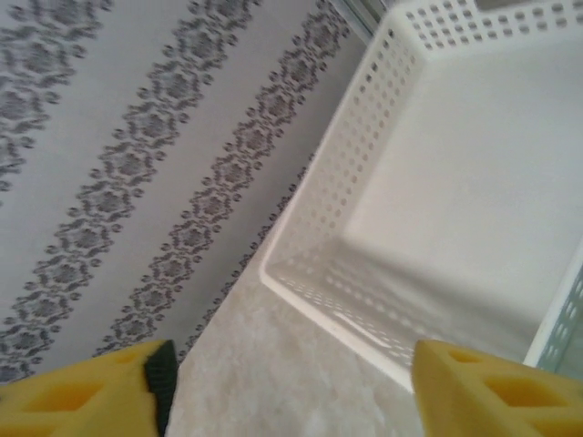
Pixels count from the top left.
Estimate depth: the surface at (217, 374). In cm, please. 49.3 centimetres.
is the camera less than 140 centimetres away from the surface at (250, 231) Yep.
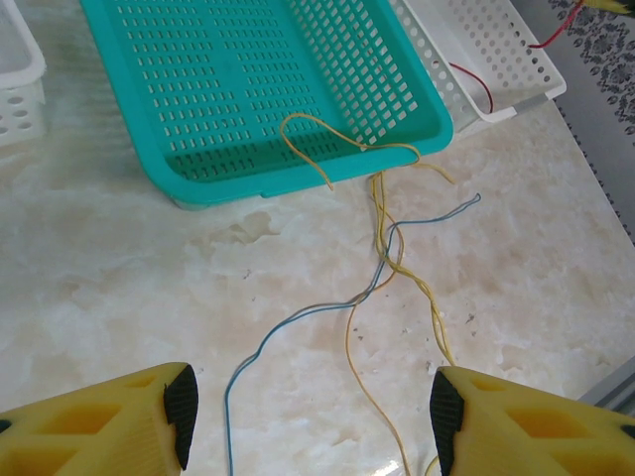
Estimate depth: the surface at (391, 206). In cm, please. 42.2 centimetres.
is the camera less than 100 centimetres away from the surface at (494, 233) Yep.
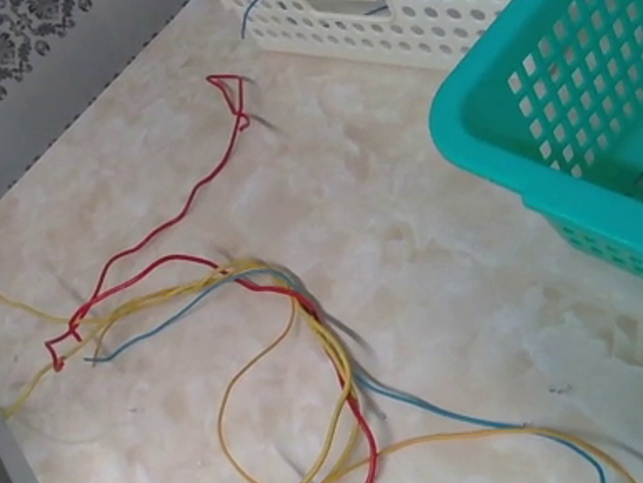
Estimate depth: the surface at (247, 5). In cm, please. 48.3 centimetres.
is the camera less than 100 centimetres away from the surface at (235, 174) Yep.
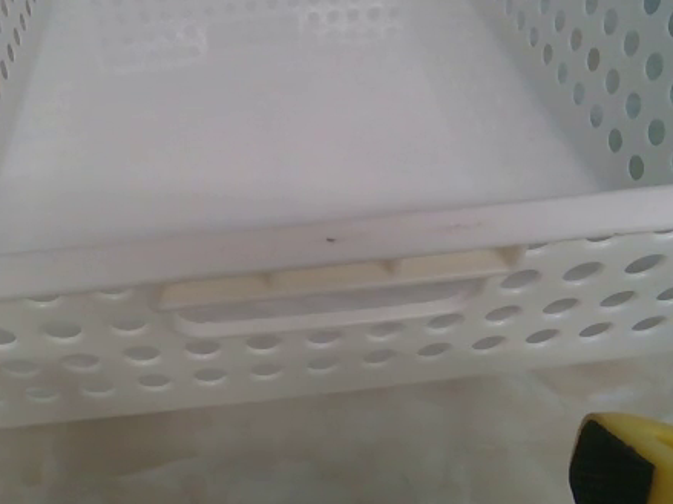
Estimate depth: the surface at (219, 160). In cm, please. 24.3 centimetres.
is the camera less than 10 centimetres away from the surface at (540, 167) Nope.
